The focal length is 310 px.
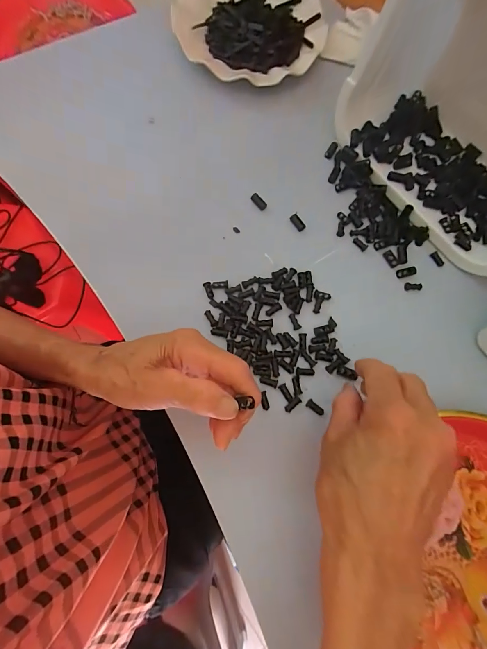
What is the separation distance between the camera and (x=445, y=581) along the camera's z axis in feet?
0.797

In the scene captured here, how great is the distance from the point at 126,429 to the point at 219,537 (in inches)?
8.10

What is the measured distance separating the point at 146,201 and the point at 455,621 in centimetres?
64.8

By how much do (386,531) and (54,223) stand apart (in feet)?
2.171

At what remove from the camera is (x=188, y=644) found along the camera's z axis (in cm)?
53.6

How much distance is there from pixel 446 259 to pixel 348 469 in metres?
0.258

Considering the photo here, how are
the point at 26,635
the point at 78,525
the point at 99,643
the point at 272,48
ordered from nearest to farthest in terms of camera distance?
the point at 26,635 → the point at 78,525 → the point at 99,643 → the point at 272,48

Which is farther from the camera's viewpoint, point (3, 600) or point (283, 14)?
point (283, 14)

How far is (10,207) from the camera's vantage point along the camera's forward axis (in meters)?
0.594

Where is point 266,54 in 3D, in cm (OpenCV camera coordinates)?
(2.6, -31.3, 36.6)

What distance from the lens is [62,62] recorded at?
0.403 m

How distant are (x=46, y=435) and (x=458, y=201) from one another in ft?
1.463

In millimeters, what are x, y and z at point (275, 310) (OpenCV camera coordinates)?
(31, -13, 306)

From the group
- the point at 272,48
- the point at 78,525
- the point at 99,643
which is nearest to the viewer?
the point at 78,525

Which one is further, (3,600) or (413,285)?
(413,285)

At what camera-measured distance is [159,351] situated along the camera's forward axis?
214 mm

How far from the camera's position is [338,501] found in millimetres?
171

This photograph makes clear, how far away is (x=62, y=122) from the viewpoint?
46.0 cm

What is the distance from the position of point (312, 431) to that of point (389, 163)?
293mm

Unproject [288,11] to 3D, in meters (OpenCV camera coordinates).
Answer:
(0.055, -0.385, 0.389)

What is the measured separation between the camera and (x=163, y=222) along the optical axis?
23.56 inches

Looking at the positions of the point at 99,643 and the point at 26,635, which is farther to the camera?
the point at 99,643

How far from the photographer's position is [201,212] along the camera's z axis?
22.82 inches
